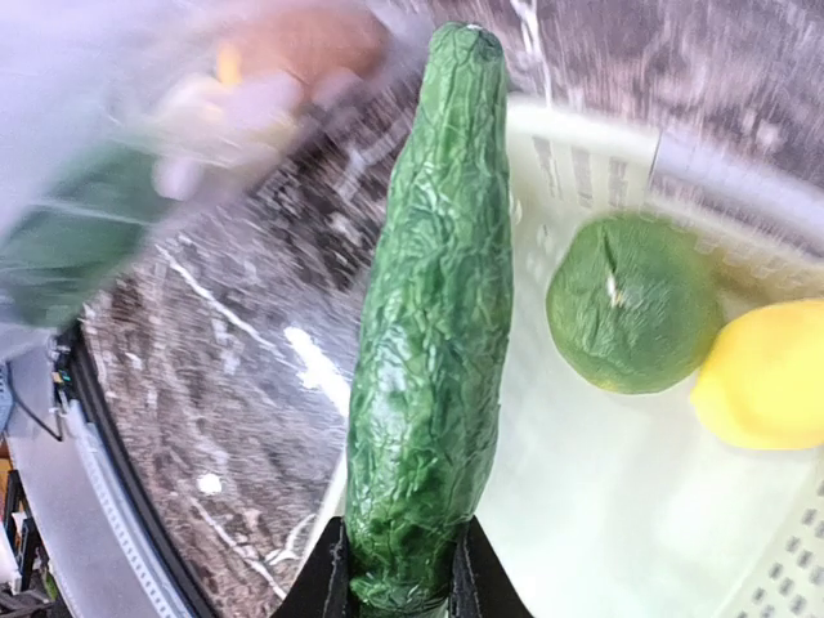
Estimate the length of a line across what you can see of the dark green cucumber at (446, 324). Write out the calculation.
Physical span ≈ 2.4 cm
Endpoints: (362, 314), (508, 332)
Apparent span = sqrt((508 - 362)^2 + (332 - 314)^2) = 147 px
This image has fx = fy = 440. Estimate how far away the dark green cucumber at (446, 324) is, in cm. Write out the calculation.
Depth = focal length * physical span / apparent span = 440 * 2.4 / 147 = 7.2 cm
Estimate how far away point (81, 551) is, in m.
0.461
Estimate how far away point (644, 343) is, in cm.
14.2
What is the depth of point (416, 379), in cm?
6.7
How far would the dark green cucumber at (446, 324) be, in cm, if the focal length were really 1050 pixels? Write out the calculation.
Depth = focal length * physical span / apparent span = 1050 * 2.4 / 147 = 17.1 cm
